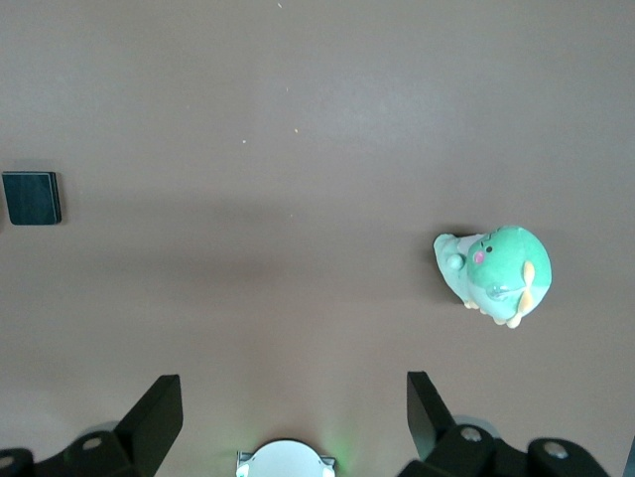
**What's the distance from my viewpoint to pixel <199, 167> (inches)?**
23.8 in

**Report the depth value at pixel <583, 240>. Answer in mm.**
649 mm

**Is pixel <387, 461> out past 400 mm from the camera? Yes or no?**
yes

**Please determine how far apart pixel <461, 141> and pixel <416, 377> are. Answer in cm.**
52.6 cm

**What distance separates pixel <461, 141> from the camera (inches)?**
23.9 in

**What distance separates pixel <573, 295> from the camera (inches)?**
26.5 in

